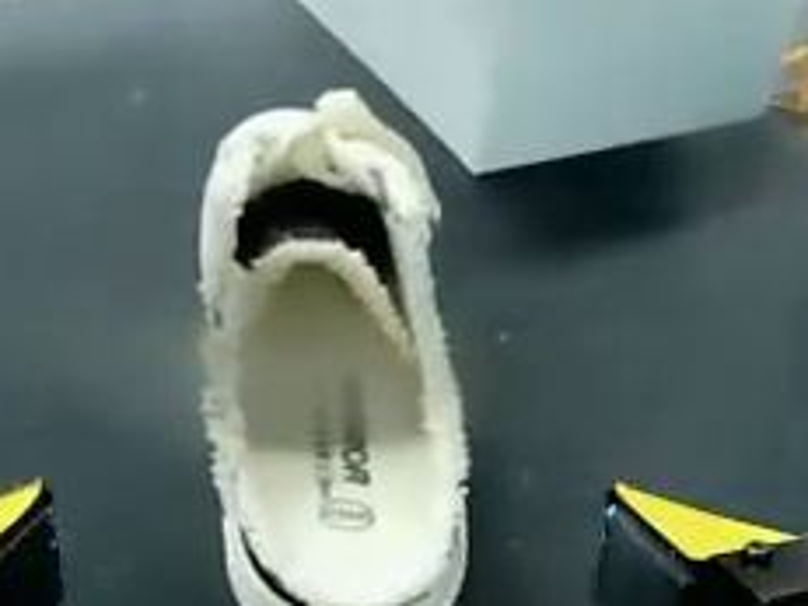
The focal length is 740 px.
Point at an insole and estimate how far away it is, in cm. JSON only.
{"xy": [351, 530], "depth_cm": 19.8}
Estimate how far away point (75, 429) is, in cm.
27.0
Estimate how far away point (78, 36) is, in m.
0.559
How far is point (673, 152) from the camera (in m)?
0.465
